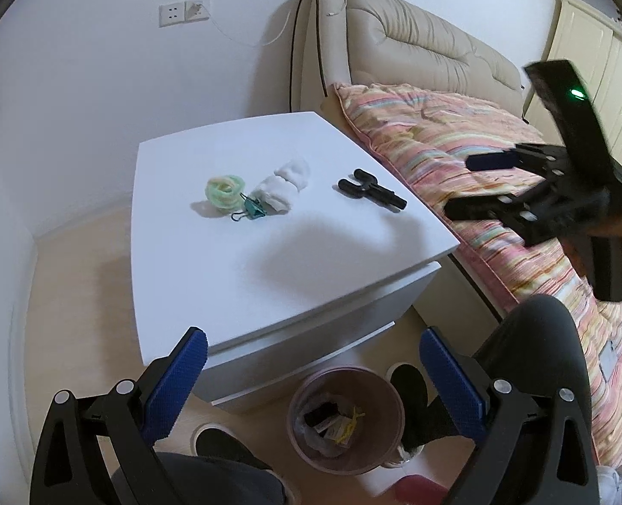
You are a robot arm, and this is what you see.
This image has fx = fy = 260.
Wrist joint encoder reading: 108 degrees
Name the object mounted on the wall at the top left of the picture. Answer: A wall power outlet
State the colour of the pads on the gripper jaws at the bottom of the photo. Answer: The pads on the gripper jaws are blue.
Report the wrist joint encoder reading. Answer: The wrist joint encoder reads 108 degrees.
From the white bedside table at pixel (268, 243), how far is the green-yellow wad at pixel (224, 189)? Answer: approximately 7.1 cm
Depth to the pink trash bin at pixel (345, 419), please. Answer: approximately 51.1 cm
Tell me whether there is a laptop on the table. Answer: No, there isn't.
